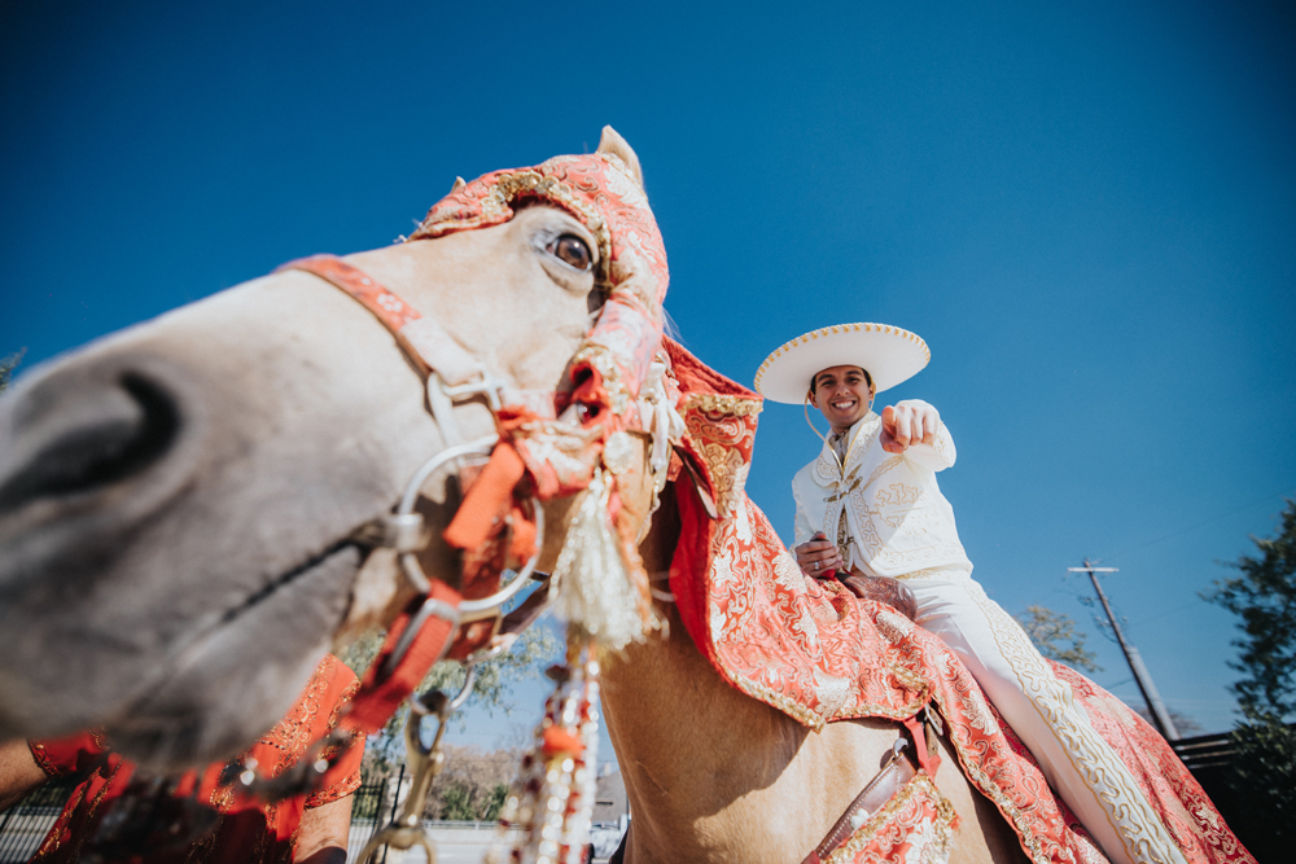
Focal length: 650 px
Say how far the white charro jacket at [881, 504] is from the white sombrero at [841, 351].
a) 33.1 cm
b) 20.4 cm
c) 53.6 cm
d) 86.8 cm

c

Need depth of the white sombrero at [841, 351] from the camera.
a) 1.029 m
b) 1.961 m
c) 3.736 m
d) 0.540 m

b

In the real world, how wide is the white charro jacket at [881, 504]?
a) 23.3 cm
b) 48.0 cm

b

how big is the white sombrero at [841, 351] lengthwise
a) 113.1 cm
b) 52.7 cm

b

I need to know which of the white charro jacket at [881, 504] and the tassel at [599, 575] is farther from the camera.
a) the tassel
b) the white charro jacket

b

